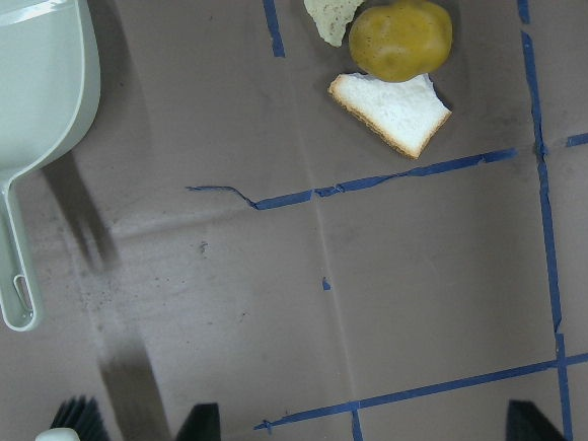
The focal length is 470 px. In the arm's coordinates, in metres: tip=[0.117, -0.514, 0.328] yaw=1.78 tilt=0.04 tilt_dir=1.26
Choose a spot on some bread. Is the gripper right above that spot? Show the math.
Bread: pixel (403, 112)
Where the gripper would land: (327, 256)
Error right in the picture ≈ 0.075 m
Error up in the picture ≈ 0.142 m
Picture right, in the arm's axes = (cos(yaw), sin(yaw)) = (cos(1.78), sin(1.78)) = (-0.208, 0.978)
Picture up, in the arm's axes = (-sin(yaw), cos(yaw)) = (-0.978, -0.208)
Move = error right · picture right + error up · picture up = 0.075 · (-0.208, 0.978) + 0.142 · (-0.978, -0.208) = (-0.154, 0.044) m
Target = tip + move = (0.117, -0.514) + (-0.154, 0.044) = (-0.037, -0.470) m
Distance to move = √((-0.154)² + 0.044²) = 0.160 m
Lined up (within 0.02 m)? 0.160 ≥ 0.02, so no
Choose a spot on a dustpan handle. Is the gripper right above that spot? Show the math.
Dustpan handle: pixel (21, 304)
Where the gripper would land: (327, 256)
Error right in the picture ≈ -0.270 m
Error up in the picture ≈ -0.023 m
Picture right, in the arm's axes = (cos(yaw), sin(yaw)) = (cos(1.78), sin(1.78)) = (-0.208, 0.978)
Picture up, in the arm's axes = (-sin(yaw), cos(yaw)) = (-0.978, -0.208)
Move = error right · picture right + error up · picture up = -0.270 · (-0.208, 0.978) + (-0.023) · (-0.978, -0.208) = (0.079, -0.259) m
Target = tip + move = (0.117, -0.514) + (0.079, -0.259) = (0.196, -0.773) m
Distance to move = √(0.079² + (-0.259)²) = 0.271 m
Lined up (within 0.02 m)? 0.271 ≥ 0.02, so no
